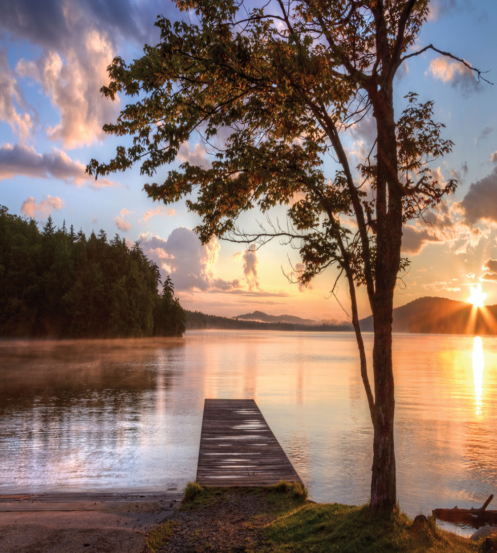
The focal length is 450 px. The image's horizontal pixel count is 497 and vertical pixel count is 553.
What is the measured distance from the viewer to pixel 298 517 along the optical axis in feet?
22.7

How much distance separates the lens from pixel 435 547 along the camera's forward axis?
210 inches

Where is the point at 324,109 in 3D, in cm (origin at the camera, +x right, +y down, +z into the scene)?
(115, -252, 679)

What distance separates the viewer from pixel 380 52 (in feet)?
22.2

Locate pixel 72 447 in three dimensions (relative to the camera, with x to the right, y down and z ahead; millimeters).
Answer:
(-5186, 5032, 13173)

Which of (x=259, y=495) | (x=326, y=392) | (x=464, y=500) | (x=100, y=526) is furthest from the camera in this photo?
(x=326, y=392)

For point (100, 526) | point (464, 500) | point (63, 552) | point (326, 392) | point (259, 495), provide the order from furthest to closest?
point (326, 392) > point (464, 500) > point (259, 495) > point (100, 526) > point (63, 552)

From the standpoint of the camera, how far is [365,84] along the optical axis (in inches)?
265

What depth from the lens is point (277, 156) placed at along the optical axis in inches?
287

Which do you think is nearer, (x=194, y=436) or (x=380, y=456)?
(x=380, y=456)

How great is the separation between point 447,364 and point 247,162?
166 ft

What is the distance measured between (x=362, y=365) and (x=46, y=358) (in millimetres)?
42815

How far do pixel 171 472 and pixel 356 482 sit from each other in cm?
466

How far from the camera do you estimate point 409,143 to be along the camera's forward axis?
7.24 meters

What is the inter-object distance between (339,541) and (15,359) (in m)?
43.2

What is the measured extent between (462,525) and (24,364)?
3731 centimetres

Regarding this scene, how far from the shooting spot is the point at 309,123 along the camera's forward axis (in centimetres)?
730

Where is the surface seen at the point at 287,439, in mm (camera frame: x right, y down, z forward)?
(1371, 5702, 15633)

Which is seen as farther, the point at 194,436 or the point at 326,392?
the point at 326,392

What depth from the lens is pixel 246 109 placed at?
6.92 m

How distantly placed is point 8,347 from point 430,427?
2406 inches

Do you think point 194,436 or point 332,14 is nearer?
point 332,14

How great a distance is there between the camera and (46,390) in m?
24.0
